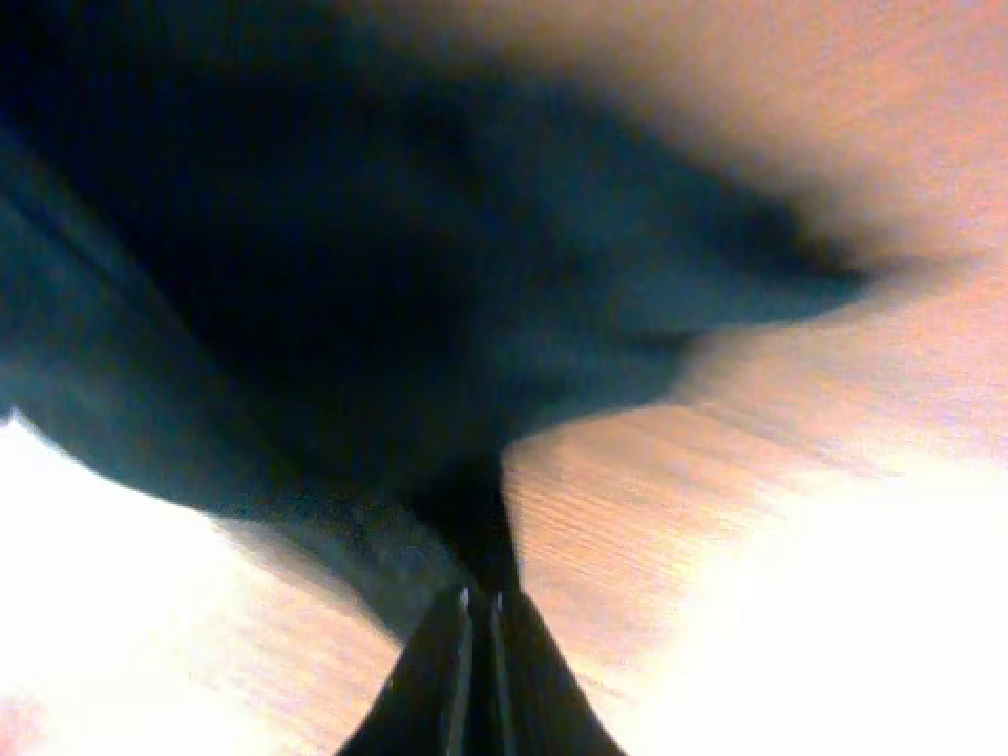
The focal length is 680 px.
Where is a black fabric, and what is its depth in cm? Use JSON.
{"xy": [301, 263], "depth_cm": 18.9}
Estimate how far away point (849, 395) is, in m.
0.168
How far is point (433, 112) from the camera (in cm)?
17.3
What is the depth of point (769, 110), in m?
0.164
